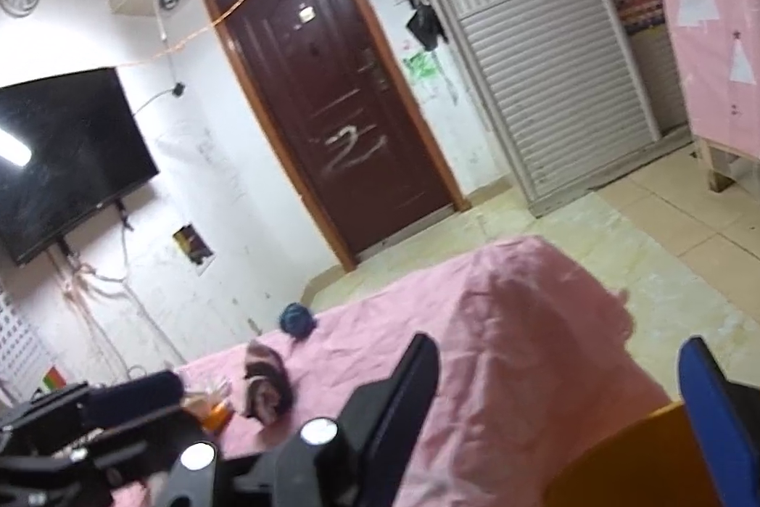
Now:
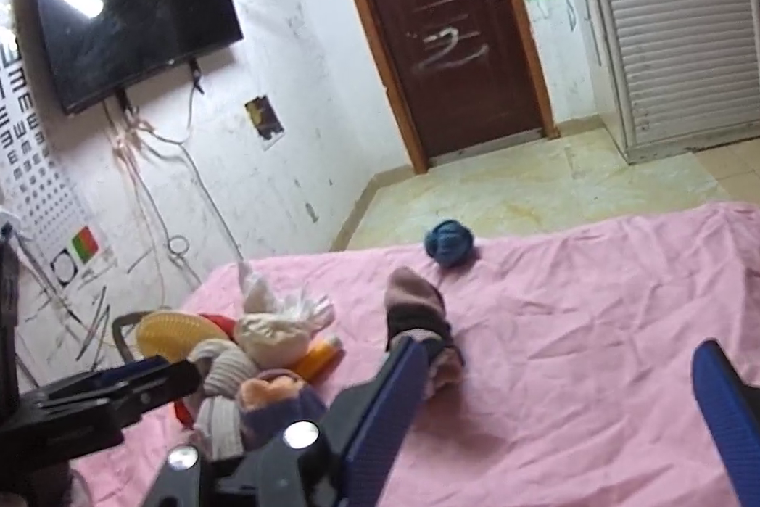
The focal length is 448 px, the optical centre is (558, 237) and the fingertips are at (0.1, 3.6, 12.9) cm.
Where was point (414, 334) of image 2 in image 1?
[250, 380]
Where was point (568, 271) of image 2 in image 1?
[364, 322]
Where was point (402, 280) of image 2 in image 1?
[251, 349]
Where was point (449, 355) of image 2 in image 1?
[265, 386]
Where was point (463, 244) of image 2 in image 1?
[303, 319]
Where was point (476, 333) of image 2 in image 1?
[305, 378]
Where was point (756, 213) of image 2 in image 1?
[526, 242]
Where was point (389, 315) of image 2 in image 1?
[246, 375]
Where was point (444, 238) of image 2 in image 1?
[289, 317]
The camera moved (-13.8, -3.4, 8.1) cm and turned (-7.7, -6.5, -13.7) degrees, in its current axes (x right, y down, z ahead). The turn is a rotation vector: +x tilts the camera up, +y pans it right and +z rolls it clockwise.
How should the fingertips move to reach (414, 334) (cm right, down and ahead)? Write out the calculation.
In image 1: (250, 380)
Lens distortion: too large to triangulate
Depth ≈ 21.4 cm
Right of the camera ≈ -7.3 cm
Down from the camera ≈ 4.9 cm
From the fingertips = (right, down, depth) - fingertips = (-7.3, 4.9, 21.4) - (0.1, 3.6, 12.9) = (-7.4, 1.3, 8.5) cm
Would the fingertips close on that exact spot? no
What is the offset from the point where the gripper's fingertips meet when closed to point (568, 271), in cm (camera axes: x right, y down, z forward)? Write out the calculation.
In image 1: (364, 322)
Lens distortion: too large to triangulate
Depth ≈ 28.6 cm
Right of the camera = (x - centre x) · depth / focal length = (568 - 558) · 28.6 / 448 = 0.6 cm
Down from the camera = (y - centre y) · depth / focal length = (271 - 237) · 28.6 / 448 = 2.2 cm
From the fingertips = (right, down, depth) - fingertips = (0.6, 2.2, 28.6) - (0.1, 3.6, 12.9) = (0.5, -1.4, 15.7) cm
Would the fingertips close on that exact spot? no
